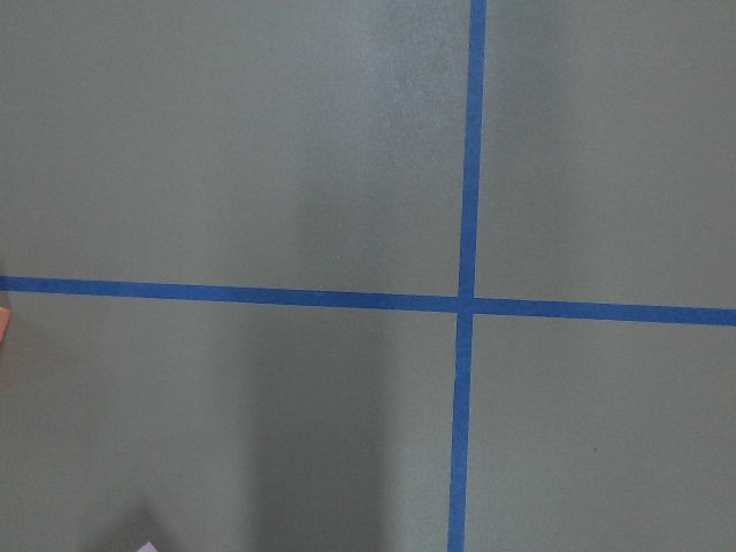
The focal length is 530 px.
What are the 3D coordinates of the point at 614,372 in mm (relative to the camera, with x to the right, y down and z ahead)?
(155, 62, 333)

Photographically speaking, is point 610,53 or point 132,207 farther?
point 132,207

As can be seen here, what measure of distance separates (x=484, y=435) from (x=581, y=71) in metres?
0.245

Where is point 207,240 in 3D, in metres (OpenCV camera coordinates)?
(-0.110, -0.023, 0.364)

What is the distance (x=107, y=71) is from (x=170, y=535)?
1.068 feet

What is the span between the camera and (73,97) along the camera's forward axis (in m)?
0.382

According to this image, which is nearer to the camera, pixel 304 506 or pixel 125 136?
pixel 304 506

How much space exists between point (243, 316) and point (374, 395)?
0.102 meters

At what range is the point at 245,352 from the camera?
356 mm

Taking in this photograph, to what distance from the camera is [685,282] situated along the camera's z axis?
33.3 cm

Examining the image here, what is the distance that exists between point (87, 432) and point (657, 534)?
0.375 metres

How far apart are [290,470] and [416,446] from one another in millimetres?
85

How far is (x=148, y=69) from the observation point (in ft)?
1.240

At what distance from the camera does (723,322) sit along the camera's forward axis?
32.9 centimetres

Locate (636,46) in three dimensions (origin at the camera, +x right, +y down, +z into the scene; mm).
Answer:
(175, -149, 346)

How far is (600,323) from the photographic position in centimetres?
33.6

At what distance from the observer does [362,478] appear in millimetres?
343

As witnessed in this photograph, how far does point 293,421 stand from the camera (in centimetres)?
35.0

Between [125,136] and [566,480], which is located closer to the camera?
[566,480]

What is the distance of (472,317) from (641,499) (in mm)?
151

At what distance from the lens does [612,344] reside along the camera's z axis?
0.335m
